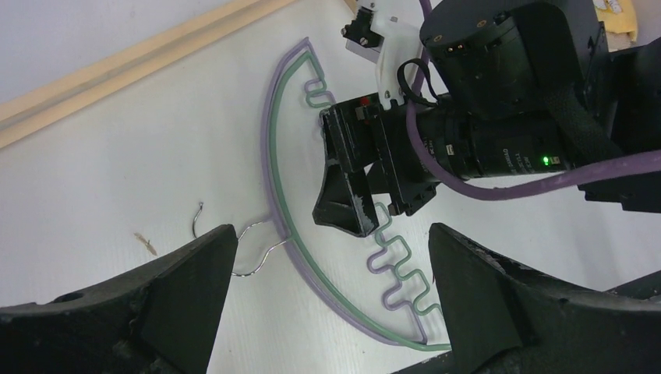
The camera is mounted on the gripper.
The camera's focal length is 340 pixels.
> How far away does the spot at 146,143 sit from the point where this was shot? Report lengths in cm.
35.6 cm
> Depth estimate for the spot at 518,311, please. Report lengths in cm.
7.6 cm
> I want to know how far the spot at 570,146 is from the spot at 123,198. Report lengths in cm.
37.9 cm
> Determine whether the spot at 543,260 is positioned farther from the camera than the spot at 123,198. Return a boolean.
true
